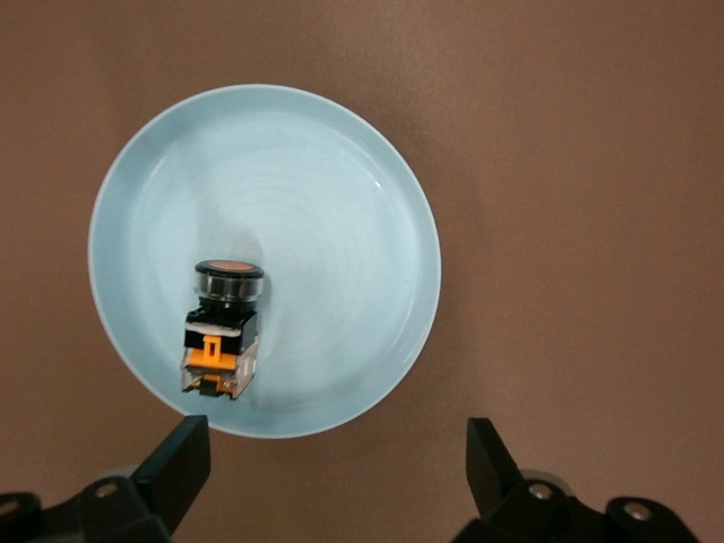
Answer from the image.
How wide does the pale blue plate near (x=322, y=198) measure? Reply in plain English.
Best guess: 0.186 m.
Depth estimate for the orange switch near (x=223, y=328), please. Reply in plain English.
Maybe 0.216 m.
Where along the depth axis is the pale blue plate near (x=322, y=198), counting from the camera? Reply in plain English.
Estimated at 0.237 m.
